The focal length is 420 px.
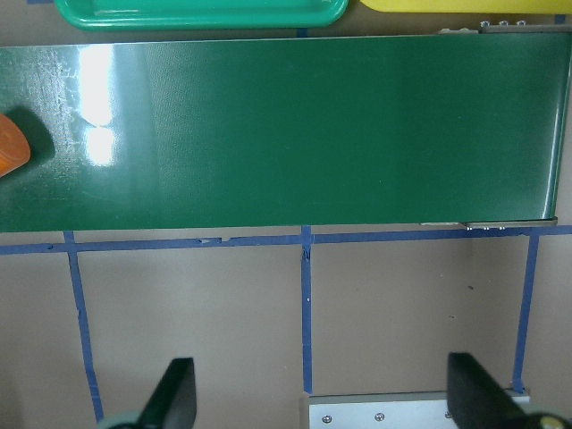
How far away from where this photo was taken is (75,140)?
341 mm

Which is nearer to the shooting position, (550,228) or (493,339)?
(550,228)

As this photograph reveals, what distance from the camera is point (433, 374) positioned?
0.469 m

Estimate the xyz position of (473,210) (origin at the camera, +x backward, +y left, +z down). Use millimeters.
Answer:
(-355, -158, -4)

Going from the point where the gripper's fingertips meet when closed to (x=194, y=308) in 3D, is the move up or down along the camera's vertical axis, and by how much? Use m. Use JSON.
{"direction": "down", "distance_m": 0.044}

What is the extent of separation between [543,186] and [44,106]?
41.9 centimetres

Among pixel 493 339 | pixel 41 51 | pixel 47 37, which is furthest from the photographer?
pixel 493 339

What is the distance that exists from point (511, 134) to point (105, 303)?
1.398ft

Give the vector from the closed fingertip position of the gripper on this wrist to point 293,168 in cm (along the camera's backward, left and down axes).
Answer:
(-18.7, 0.7, -9.6)

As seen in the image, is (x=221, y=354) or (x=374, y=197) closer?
(x=374, y=197)

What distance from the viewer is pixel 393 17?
0.378 metres

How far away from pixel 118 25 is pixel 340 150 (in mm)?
219

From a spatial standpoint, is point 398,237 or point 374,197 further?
point 398,237

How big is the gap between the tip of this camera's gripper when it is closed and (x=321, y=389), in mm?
345

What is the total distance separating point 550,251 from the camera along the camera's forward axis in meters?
0.434

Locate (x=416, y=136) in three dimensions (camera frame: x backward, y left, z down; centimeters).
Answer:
(-34.2, -10.5, -6.4)

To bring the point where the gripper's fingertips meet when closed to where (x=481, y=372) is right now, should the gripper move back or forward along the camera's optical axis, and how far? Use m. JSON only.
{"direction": "back", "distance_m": 0.033}

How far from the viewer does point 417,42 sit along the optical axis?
323mm

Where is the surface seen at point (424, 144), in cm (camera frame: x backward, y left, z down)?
(-34.3, -11.2, -5.8)

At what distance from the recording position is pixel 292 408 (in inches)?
18.90

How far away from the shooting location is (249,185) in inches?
13.79

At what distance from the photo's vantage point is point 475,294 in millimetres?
445

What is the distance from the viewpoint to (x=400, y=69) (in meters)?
0.328

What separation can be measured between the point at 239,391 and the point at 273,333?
0.276 feet

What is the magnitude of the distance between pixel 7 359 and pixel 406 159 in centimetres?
47.8

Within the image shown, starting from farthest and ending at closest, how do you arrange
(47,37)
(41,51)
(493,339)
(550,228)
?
(493,339), (550,228), (47,37), (41,51)

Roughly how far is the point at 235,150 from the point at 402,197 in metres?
0.146
